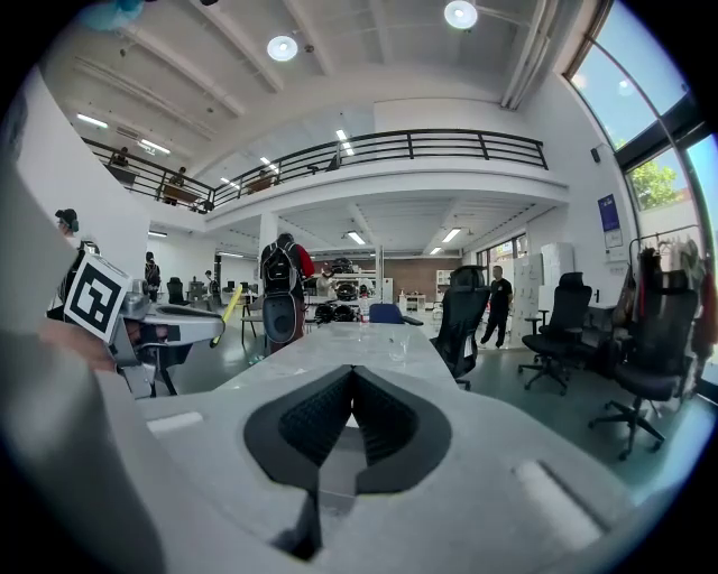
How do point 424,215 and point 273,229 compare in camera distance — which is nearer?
point 273,229

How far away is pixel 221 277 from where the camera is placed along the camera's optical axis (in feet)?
15.884

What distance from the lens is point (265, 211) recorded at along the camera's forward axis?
2.846 meters

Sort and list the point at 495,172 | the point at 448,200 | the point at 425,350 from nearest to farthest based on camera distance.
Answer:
the point at 425,350 → the point at 495,172 → the point at 448,200

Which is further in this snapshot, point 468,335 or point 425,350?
point 468,335

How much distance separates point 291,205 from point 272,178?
1229 millimetres

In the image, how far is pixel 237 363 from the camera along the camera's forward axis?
1798 millimetres

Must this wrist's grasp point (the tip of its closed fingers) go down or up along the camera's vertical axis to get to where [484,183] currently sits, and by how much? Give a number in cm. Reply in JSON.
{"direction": "up", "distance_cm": 147.2}

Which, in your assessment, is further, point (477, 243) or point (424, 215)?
point (477, 243)

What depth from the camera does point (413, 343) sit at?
0.790m

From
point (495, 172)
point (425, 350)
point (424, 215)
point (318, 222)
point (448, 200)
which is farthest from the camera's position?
point (318, 222)

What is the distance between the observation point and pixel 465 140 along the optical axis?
2.027 m

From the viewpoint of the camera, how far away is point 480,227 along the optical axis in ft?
12.002

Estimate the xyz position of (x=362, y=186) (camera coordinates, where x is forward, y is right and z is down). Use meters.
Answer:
(2.315, 0.095, -1.451)

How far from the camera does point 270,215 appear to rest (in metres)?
2.861

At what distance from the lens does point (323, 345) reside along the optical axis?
2.561ft

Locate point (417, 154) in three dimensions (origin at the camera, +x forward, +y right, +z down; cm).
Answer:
(225.9, 99.1, -210.4)

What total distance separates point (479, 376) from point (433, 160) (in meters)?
2.885

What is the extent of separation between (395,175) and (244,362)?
3.298 m

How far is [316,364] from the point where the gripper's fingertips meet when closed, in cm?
55.3

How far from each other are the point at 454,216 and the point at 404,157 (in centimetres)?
183.6

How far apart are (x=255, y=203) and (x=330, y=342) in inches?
133.37

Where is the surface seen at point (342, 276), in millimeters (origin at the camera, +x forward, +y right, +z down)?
(2525, -207, -118)

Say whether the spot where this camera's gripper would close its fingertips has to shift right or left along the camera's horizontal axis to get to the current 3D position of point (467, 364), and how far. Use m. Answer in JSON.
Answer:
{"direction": "right", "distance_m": 0.849}

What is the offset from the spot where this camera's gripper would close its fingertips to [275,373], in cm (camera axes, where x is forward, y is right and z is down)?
(39.0, -26.3, 24.6)

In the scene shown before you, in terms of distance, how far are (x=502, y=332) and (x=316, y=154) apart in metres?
4.831

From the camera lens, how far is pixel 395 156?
7.702 feet
